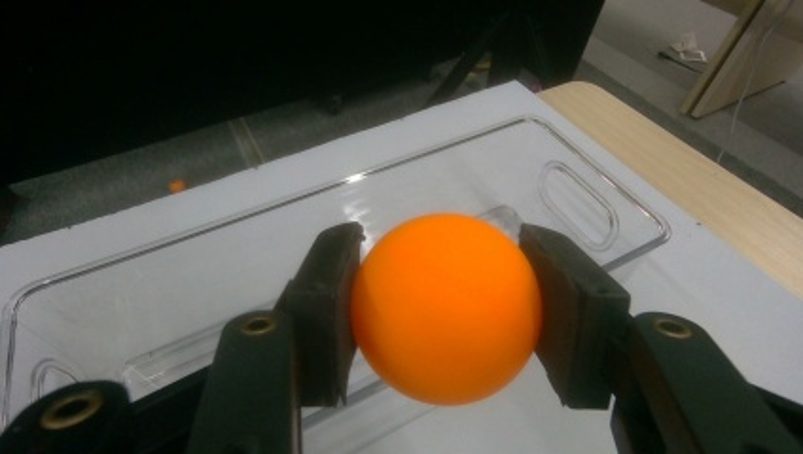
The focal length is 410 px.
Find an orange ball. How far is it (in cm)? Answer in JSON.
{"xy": [444, 292], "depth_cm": 7.6}
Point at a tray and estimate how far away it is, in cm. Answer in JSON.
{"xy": [118, 320], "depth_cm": 19.1}
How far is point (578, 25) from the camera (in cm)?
117.0
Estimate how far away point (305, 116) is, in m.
1.409
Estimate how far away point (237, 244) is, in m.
0.195
